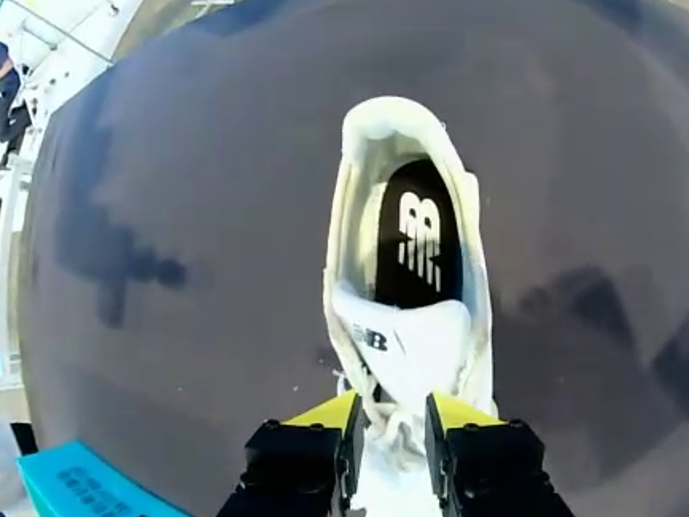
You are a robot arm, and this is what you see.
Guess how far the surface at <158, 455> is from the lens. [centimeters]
Estimated at 29.8 cm.
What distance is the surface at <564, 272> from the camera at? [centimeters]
I'd estimate 20.6 cm.
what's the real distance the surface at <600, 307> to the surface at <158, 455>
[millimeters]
Straight line: 465 mm.
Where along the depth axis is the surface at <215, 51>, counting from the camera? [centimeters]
33.8 cm, roughly.
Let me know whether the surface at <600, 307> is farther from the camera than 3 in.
yes
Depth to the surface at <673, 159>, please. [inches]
Estimated at 7.1 in.
